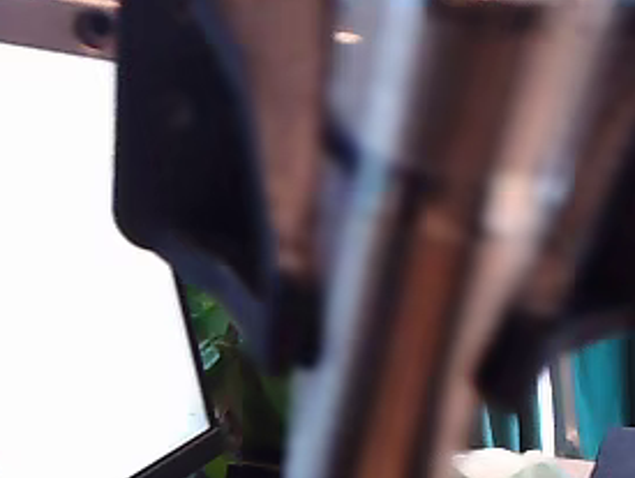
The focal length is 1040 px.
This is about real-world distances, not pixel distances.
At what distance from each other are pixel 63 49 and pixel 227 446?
48.9 centimetres

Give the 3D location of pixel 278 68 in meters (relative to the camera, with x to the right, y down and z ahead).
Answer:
(-0.005, -0.021, 0.133)

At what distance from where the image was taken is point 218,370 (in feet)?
2.359

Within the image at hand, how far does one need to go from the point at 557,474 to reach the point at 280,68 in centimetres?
65.4

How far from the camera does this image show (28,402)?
512 mm

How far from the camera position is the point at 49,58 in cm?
53.9

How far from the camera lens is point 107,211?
563 millimetres

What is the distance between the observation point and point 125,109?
0.157 metres

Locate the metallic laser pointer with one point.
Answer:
(430, 211)

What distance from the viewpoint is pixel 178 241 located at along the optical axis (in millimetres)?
158

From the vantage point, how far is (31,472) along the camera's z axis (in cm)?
51.1

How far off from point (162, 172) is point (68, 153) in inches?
15.82

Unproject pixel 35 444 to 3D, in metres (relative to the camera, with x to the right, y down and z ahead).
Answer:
(-0.141, 0.103, 0.515)

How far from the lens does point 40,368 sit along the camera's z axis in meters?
0.520
